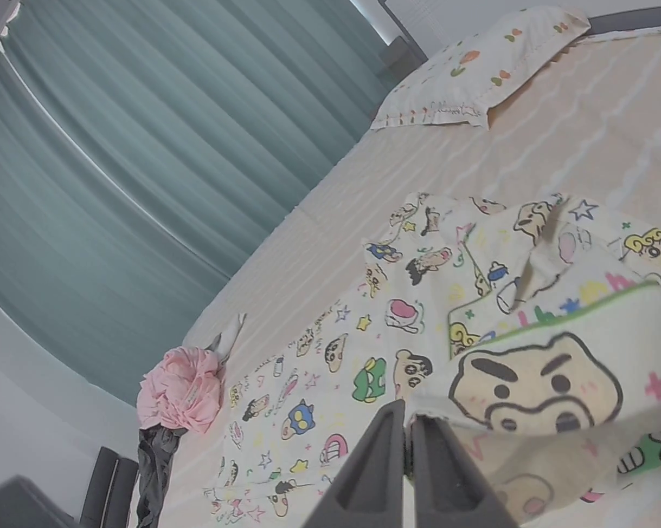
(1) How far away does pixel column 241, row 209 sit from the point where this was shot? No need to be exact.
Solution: 163 cm
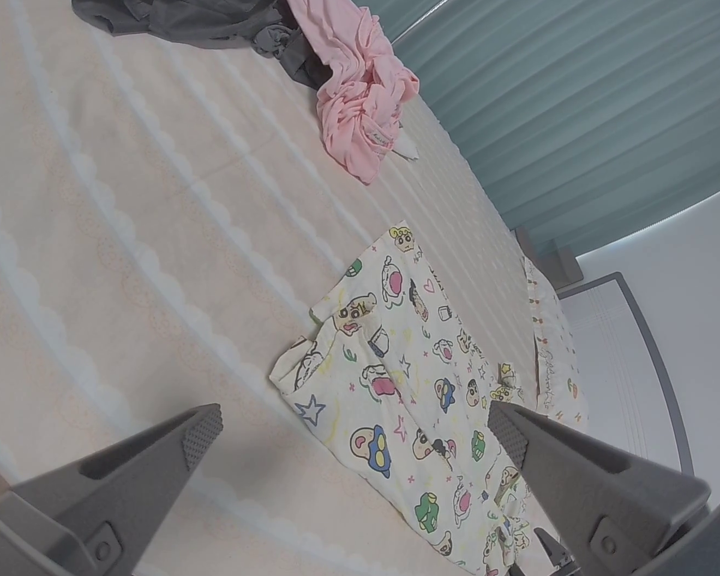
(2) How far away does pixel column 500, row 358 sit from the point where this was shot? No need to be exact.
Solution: 59 cm
